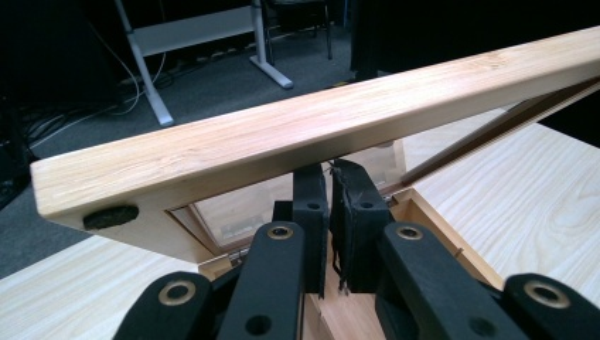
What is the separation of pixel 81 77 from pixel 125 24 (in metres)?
0.34

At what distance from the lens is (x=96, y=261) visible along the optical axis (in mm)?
354

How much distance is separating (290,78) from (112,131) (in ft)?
3.62

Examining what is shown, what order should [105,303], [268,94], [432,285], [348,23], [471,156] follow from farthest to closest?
[348,23] > [268,94] > [471,156] > [105,303] > [432,285]

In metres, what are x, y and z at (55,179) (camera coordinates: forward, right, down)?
(0.071, -0.057, 0.002)

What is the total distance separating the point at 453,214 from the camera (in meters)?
0.40

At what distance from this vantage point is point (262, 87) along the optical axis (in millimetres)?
1965

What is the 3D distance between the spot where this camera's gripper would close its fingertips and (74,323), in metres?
0.34

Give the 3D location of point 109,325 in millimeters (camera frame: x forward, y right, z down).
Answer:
(302, -189, 154)

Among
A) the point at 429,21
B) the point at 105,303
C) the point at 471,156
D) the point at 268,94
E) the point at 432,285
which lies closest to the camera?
the point at 432,285

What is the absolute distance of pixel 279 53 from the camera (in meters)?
2.36

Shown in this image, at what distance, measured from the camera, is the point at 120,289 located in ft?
1.08

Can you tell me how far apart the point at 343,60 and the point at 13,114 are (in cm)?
195.5

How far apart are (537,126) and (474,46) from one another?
0.69 metres

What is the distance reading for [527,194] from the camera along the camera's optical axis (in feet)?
1.38

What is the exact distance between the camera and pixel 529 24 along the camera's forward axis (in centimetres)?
91.0

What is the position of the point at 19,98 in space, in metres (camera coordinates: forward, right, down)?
(1.552, -1.430, -0.365)

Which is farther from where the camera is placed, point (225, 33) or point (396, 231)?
point (225, 33)

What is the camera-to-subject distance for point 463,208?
1.315 ft

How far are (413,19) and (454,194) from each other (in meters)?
1.08

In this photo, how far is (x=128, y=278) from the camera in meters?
0.34

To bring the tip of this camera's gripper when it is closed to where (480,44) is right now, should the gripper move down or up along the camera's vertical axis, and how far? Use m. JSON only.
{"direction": "up", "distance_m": 0.445}

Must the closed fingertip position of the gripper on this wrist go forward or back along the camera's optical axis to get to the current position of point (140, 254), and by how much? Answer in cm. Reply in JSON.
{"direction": "forward", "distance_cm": 24.7}

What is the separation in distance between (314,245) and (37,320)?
37.4 centimetres

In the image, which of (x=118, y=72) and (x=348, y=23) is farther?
(x=348, y=23)

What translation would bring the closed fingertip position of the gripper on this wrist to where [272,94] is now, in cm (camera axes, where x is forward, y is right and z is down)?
(177.8, -18.1, -47.5)

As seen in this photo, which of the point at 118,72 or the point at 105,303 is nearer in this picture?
the point at 105,303
